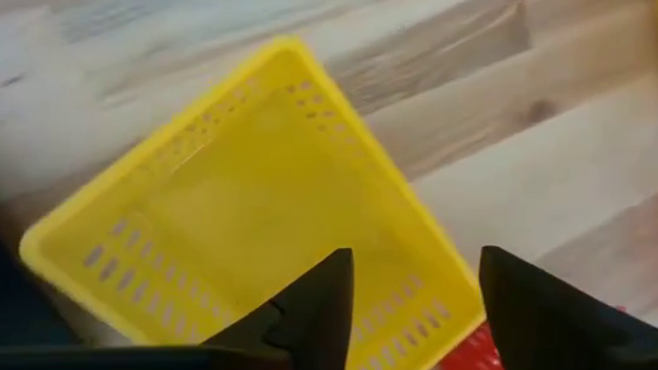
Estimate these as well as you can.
- How much more forward travel do the fingers need to be level with the red basket located at <471, 364> (cm)? Digits only.
= 10.3
- Where is the red basket located at <471, 364> vertically relative to where my hand is pointing, in the wrist camera image (cm)? Digits only. Count up as positive.
= -12.6
- So is the red basket located at <471, 364> left of the fingers, or right of them?
= right
